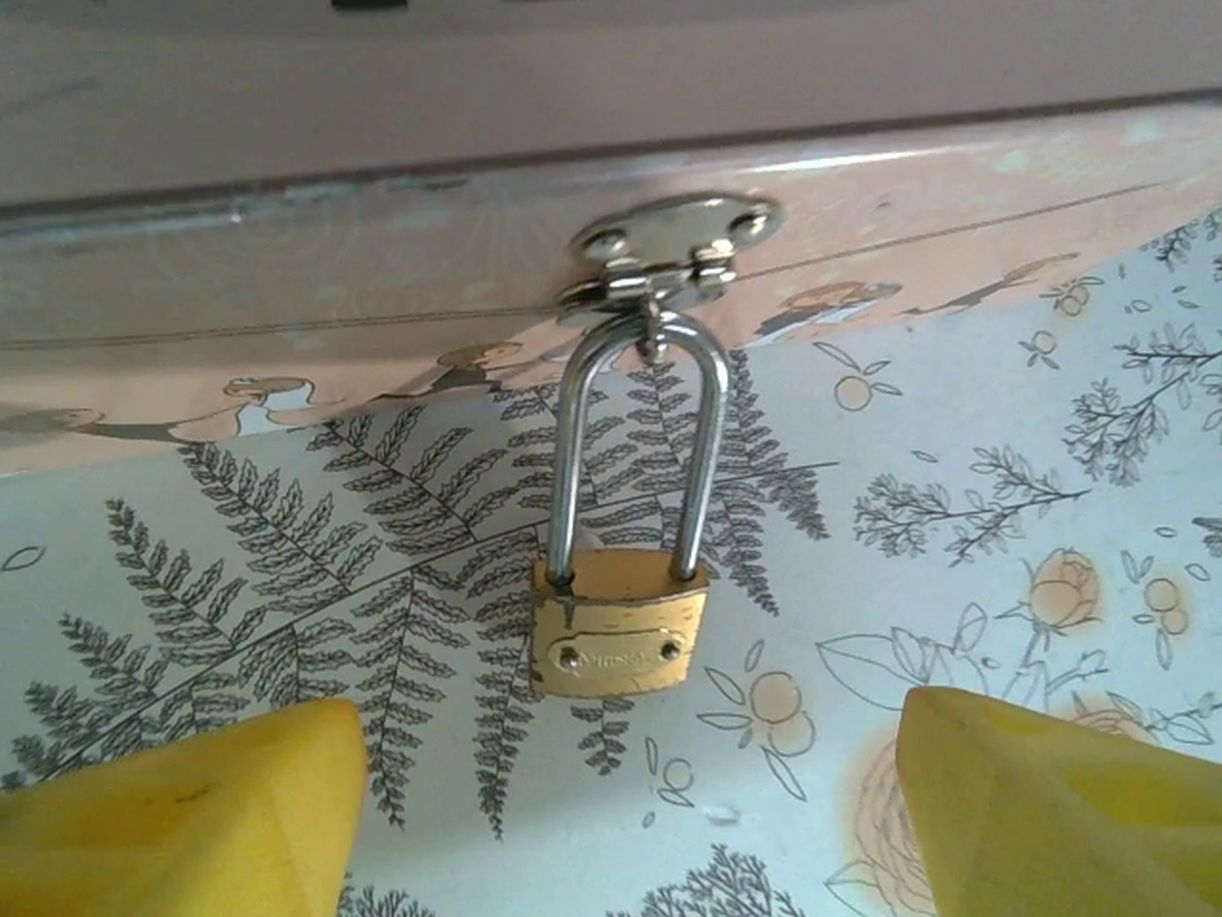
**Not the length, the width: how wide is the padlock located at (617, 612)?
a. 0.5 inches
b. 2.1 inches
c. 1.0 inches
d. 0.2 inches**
c.

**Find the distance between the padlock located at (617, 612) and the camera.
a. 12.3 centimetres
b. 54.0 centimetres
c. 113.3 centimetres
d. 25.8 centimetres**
a.

